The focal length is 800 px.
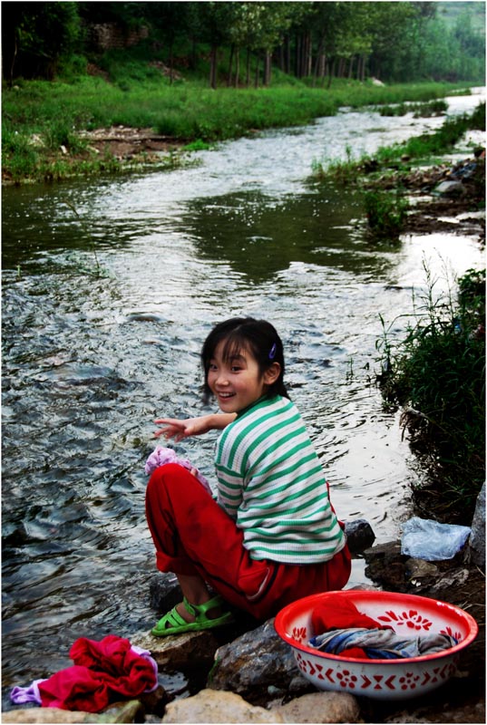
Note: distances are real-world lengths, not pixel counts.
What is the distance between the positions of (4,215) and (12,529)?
9651 mm

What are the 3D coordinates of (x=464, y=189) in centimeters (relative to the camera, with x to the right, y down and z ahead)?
(373, -291, 1352)

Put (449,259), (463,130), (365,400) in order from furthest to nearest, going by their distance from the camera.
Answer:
(463,130)
(449,259)
(365,400)

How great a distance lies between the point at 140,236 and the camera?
1125 centimetres

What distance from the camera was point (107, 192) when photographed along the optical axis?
14.9 meters

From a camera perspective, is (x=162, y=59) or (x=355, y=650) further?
(x=162, y=59)

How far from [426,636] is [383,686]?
0.21 metres

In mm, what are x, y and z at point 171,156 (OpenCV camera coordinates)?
(-1786, -5143, 19969)

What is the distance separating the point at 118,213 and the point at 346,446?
903 cm

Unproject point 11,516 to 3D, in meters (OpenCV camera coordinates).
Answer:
(-1.20, 0.79, 4.12)

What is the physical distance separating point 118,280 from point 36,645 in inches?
241

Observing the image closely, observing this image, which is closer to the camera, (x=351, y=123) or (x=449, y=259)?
(x=449, y=259)

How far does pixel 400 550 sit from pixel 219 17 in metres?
41.0

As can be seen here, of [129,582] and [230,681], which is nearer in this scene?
[230,681]

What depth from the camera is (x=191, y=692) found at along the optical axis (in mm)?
2699

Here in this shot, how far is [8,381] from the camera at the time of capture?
234 inches

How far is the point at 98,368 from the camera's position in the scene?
20.3 feet

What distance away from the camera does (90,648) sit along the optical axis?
2572mm

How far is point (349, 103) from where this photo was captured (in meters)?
46.2

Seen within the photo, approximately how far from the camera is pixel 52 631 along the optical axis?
316 cm

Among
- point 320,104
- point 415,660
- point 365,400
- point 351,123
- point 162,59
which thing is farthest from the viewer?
point 162,59

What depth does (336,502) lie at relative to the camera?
4.16m

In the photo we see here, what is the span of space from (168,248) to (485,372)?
279 inches
